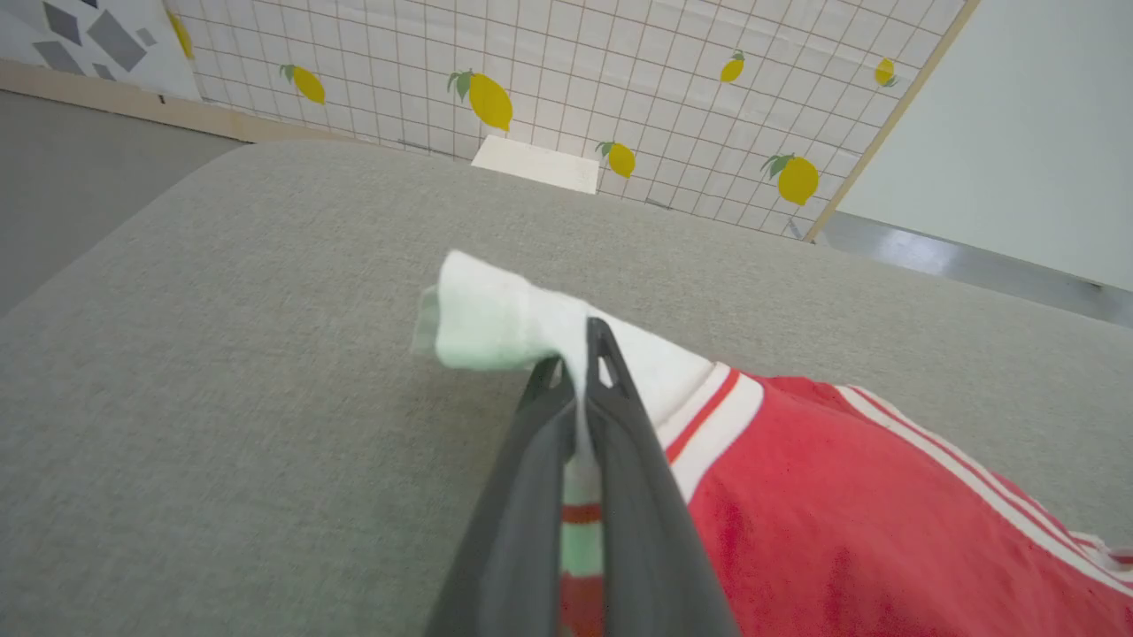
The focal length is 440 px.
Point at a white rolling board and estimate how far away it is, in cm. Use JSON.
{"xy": [505, 156], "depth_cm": 79.8}
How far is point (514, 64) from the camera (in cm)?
73.4
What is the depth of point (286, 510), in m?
0.150
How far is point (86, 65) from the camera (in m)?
0.804
